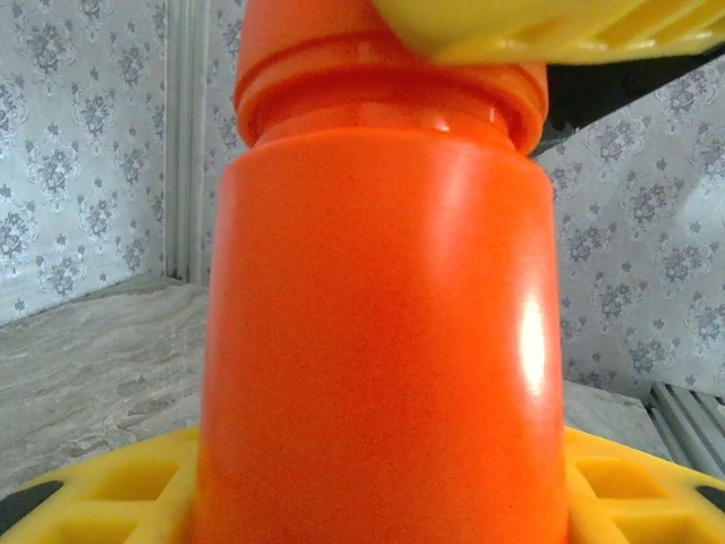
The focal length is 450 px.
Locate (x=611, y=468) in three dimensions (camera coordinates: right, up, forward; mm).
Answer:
(38, -30, 68)

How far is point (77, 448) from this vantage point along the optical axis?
33.9cm

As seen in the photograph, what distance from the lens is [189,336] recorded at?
0.526 m

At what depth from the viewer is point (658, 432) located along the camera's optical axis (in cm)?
50.9

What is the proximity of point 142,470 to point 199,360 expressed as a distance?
0.442m

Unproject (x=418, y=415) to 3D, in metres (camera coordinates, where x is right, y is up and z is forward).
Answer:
(0.005, -0.016, 0.048)

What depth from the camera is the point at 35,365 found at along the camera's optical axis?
42.7 centimetres

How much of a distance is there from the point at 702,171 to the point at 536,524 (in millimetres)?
616

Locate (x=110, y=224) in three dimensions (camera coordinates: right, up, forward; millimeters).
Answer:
(-353, 65, 604)

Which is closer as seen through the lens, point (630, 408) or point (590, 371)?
point (630, 408)

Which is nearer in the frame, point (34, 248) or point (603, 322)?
point (34, 248)

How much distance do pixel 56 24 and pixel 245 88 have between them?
580 millimetres

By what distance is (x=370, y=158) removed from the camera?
0.049 meters

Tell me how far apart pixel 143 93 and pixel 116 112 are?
5.6 cm

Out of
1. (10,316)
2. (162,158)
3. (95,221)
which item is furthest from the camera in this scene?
(162,158)

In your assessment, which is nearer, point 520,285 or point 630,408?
point 520,285

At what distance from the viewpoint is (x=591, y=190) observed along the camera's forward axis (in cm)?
55.4

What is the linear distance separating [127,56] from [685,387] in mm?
852

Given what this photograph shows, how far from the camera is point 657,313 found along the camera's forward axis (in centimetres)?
56.9

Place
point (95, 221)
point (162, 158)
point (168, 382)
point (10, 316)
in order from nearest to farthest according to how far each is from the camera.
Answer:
point (168, 382)
point (10, 316)
point (95, 221)
point (162, 158)

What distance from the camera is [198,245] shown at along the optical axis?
0.727 metres

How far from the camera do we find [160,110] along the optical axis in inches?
25.39

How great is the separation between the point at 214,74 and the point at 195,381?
453mm
